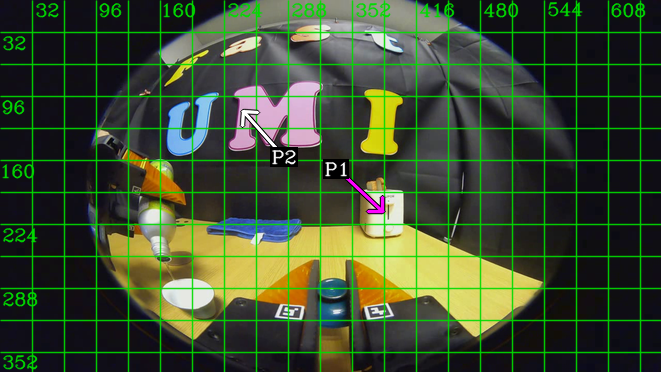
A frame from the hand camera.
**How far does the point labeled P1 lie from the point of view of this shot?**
48.2cm.

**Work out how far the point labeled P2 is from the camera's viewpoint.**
52.3cm.

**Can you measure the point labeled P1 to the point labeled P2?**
66.4cm.

